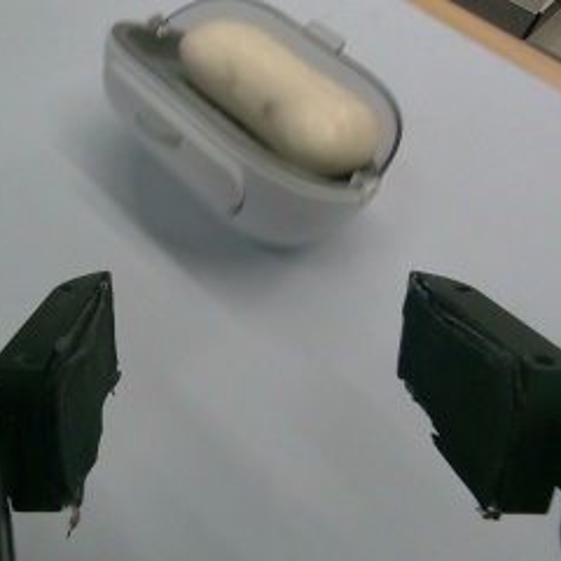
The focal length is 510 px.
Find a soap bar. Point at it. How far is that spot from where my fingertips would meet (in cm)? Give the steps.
Where the fingertips would meet: pixel (256, 309), depth ≈ 11.2 cm
Soap bar: pixel (305, 115), depth ≈ 17.7 cm
Ahead = object depth - fingertip depth = 17.7 - 11.2 = 6.5 cm
Right of the fingertips ≈ 2.2 cm
Down from the fingertips ≈ -6.4 cm
Distance = sqrt(ahead^2 + right^2 + down^2) = sqrt(6.5^2 + 2.2^2 + (-6.4)^2) = 9.4 cm
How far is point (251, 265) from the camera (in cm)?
22.2
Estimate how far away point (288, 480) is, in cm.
17.9
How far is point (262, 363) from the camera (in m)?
0.20
